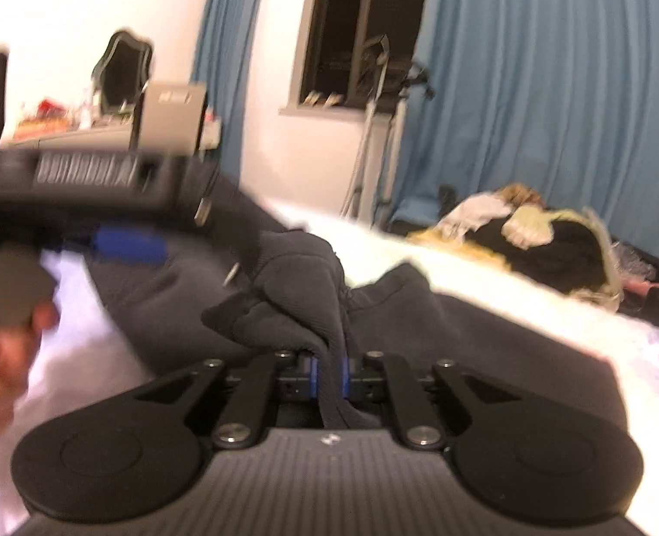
Input: please estimate depth for pixel (112, 124)
Measure in centimeters. Digits only.
Output: 115.2
Input: Who is nearer to the camera, pixel (346, 176) or pixel (457, 21)?
Output: pixel (457, 21)
Input: Estimate the distance that separates pixel (346, 176) and pixel (462, 198). Measure in centimeters. Digits only.
Output: 60.1
Input: Who's closer to the camera, pixel (202, 53) or pixel (521, 313)?
Output: pixel (521, 313)
Input: Is pixel (596, 263) set back farther from the camera than pixel (462, 198)?
Output: No.
Input: how far is pixel (596, 263) from pixel (457, 21) in real life
Measure in centimeters. Digits only.
Output: 114.6
